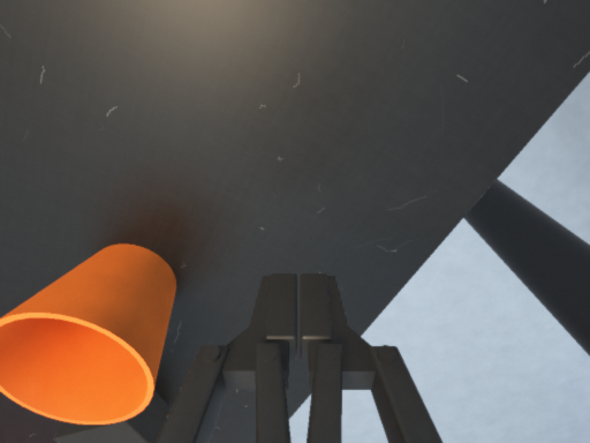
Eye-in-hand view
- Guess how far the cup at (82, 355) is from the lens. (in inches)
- 8.3 inches.
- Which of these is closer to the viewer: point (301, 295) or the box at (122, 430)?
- Point (301, 295).
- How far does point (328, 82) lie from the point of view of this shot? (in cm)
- 17.3 centimetres.
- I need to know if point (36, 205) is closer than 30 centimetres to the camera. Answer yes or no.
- Yes.
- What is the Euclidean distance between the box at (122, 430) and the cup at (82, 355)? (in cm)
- 9.2 centimetres.
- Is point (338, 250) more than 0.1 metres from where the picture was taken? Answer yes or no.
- Yes.
